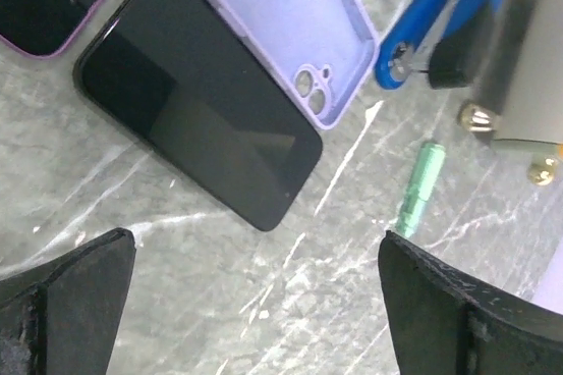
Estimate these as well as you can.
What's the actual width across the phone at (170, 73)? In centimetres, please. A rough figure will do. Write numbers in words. seven centimetres
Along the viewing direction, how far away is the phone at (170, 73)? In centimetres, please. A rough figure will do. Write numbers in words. twenty-one centimetres
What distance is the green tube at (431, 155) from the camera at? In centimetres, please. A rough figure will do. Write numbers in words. thirty-seven centimetres
